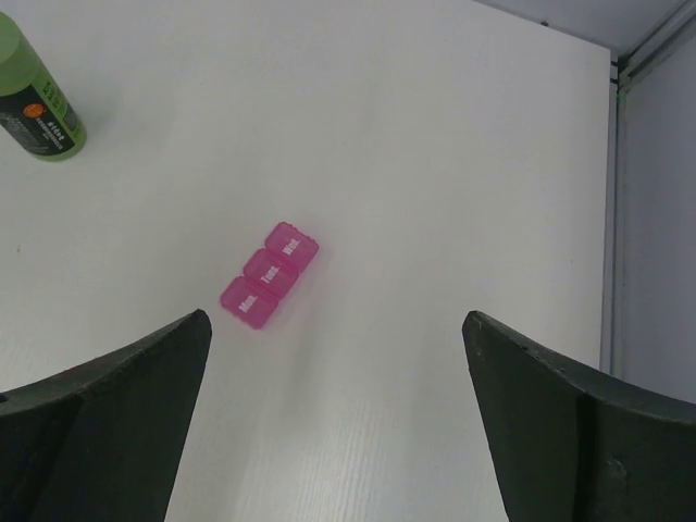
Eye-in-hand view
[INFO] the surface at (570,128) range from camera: 0.473 m
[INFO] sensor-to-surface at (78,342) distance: 0.316 m
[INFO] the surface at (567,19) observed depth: 0.528 m
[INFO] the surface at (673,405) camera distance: 0.074 m
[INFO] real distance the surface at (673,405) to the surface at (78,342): 0.355 m
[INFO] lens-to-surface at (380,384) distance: 0.347 m
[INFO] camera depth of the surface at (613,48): 0.545 m
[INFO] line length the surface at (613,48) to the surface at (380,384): 0.532 m
